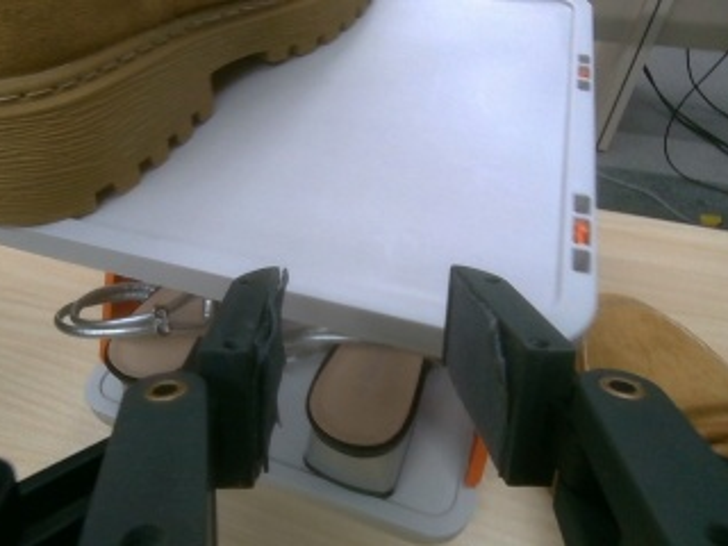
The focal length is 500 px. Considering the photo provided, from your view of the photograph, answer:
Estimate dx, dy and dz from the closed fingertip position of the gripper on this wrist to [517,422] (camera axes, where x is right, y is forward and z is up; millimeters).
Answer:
(24, -37, -16)

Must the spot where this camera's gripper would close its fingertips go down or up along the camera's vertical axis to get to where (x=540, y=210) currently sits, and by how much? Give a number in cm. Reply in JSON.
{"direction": "up", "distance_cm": 2.6}

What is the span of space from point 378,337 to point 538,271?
45 millimetres

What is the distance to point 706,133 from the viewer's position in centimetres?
157.9

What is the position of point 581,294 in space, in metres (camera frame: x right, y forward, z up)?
(0.056, 0.133, -0.006)

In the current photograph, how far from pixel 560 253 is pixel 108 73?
15.0 cm

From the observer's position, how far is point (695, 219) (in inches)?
52.67

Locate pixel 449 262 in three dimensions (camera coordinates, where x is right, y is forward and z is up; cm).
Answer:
(2.2, 13.3, 0.3)

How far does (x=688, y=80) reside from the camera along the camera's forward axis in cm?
173.5

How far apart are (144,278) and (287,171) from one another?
0.061m

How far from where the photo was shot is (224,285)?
144 mm

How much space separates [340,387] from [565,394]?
0.561 ft

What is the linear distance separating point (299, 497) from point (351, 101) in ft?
0.663

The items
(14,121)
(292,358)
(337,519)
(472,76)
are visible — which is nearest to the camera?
(14,121)

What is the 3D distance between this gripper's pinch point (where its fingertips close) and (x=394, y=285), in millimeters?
26

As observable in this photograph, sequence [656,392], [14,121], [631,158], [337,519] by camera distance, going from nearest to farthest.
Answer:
[656,392], [14,121], [337,519], [631,158]

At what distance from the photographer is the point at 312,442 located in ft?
0.823

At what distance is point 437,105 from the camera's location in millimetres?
200

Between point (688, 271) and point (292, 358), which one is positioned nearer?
point (292, 358)

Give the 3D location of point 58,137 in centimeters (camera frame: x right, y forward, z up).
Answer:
(-9.6, 14.6, 4.3)

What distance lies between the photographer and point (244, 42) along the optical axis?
202mm

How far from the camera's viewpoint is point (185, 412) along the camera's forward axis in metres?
0.062

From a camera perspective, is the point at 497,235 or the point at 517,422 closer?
the point at 517,422

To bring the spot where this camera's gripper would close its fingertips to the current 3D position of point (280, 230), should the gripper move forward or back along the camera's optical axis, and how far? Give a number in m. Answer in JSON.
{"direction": "forward", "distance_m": 0.041}

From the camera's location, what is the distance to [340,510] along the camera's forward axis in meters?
0.258

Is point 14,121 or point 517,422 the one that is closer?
point 517,422

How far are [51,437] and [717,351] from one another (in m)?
0.417
